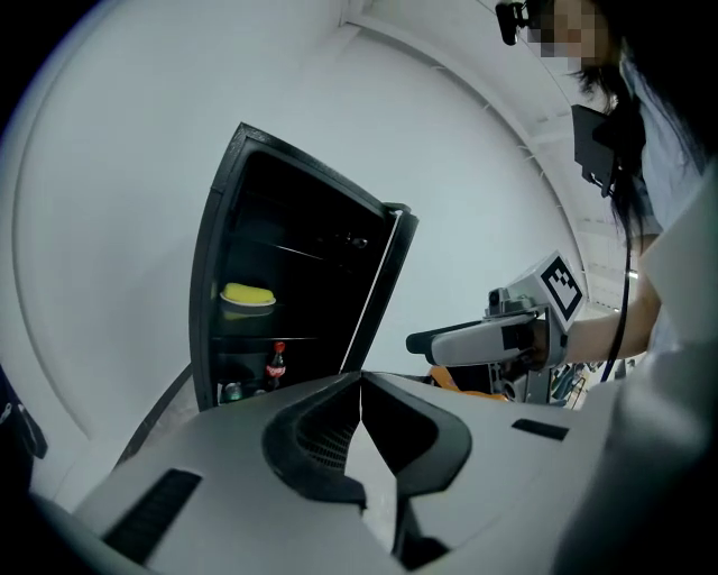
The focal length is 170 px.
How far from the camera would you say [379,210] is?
1.253ft

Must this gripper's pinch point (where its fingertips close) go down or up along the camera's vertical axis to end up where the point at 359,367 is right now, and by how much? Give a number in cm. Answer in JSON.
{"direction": "down", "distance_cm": 17.1}

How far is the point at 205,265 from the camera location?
0.206m

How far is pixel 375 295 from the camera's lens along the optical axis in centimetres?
42.8

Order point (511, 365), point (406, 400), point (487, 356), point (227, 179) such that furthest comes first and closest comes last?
point (227, 179) → point (511, 365) → point (487, 356) → point (406, 400)

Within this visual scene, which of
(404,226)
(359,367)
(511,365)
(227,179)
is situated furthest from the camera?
(359,367)

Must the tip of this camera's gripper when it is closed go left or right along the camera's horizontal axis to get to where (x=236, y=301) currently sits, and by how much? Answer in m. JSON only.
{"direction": "left", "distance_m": 0.366}

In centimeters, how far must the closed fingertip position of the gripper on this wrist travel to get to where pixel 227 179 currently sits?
30.2

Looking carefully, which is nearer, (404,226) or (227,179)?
(227,179)

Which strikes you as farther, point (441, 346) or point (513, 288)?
point (513, 288)

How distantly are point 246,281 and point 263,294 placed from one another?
7.8 cm

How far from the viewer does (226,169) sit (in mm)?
177

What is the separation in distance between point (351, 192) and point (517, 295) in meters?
0.329

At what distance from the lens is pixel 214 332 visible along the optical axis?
0.974 ft

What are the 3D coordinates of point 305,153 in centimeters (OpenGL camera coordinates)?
(-9.3, 23.2, -23.8)

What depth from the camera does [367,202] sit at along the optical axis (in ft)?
1.158

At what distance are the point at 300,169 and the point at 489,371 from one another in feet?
1.325

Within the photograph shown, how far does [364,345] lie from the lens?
44.5 cm

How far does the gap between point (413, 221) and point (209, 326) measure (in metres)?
0.479

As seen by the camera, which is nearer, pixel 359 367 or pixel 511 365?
pixel 511 365

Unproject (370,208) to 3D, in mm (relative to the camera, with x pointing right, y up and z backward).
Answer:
(25, 182, -364)

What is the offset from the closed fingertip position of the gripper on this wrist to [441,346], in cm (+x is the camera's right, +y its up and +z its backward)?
(5.6, 0.8, -1.1)

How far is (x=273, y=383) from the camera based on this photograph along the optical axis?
435mm

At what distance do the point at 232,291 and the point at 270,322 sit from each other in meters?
0.192

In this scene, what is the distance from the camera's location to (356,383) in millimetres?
99

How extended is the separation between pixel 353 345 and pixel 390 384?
0.378 meters

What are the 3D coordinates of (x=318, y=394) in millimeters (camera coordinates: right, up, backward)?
(-20, -52, -74)
